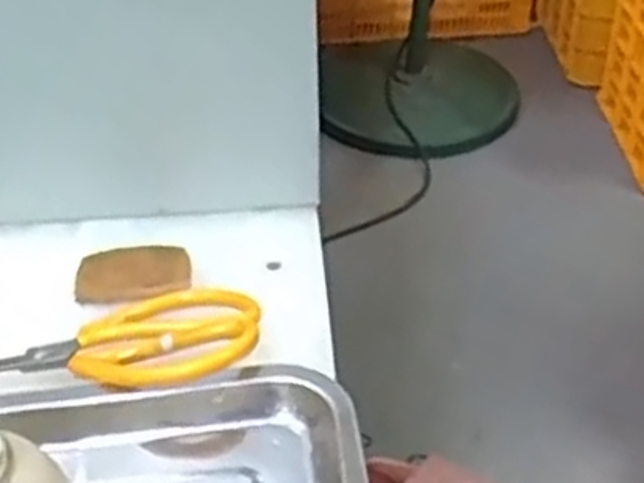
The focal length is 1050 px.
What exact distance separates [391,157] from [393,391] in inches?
29.38

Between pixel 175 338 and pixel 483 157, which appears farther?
pixel 483 157

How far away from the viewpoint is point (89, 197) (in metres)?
0.699

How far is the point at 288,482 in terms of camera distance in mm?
524

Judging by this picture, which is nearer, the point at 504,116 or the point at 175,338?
the point at 175,338

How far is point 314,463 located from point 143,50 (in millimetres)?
290

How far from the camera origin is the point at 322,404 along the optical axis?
54.5 centimetres

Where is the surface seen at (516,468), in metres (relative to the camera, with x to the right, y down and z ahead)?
(0.305, 0.355, 1.644)

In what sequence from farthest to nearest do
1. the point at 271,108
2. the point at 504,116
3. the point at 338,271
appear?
the point at 504,116
the point at 338,271
the point at 271,108

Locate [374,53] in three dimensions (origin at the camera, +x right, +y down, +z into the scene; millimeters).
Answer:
(121, -434, 2428)

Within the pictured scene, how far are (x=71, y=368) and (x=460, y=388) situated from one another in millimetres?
1188

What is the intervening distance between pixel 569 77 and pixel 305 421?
7.185ft

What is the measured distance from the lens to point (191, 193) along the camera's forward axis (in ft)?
2.308

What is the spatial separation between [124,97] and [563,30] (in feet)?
6.637

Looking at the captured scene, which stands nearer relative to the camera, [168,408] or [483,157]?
[168,408]

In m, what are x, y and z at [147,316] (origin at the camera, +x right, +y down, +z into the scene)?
(-0.100, 0.043, 0.605)

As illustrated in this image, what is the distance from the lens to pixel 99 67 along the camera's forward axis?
669 millimetres

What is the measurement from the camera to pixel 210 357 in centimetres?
56.5

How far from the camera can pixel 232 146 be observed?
694mm

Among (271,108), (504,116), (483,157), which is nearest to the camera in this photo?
(271,108)

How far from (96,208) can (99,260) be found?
0.182ft

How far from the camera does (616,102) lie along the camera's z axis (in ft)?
7.833

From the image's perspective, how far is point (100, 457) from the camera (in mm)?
527
